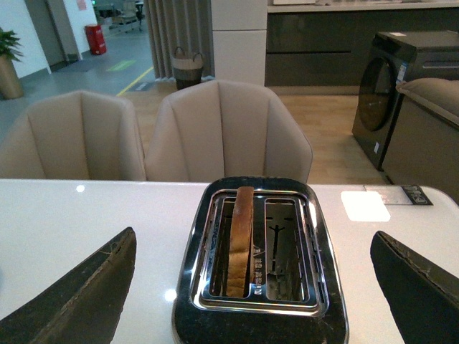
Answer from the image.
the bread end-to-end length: 12.0 cm.
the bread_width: 2.1 cm.
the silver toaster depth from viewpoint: 23.8 cm.
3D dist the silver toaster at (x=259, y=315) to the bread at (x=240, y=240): 6.7 cm.
